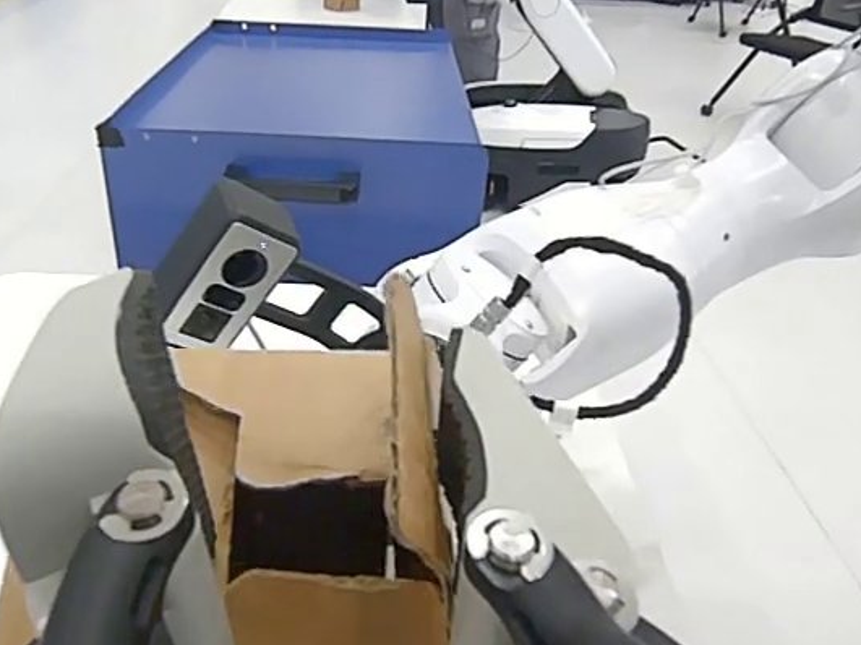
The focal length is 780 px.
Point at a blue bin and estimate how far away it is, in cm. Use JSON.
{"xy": [352, 123], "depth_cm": 87.4}
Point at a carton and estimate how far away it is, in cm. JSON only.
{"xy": [315, 451], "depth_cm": 14.3}
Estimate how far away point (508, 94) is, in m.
2.680
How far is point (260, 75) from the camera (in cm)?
103.8
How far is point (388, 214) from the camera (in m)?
0.821
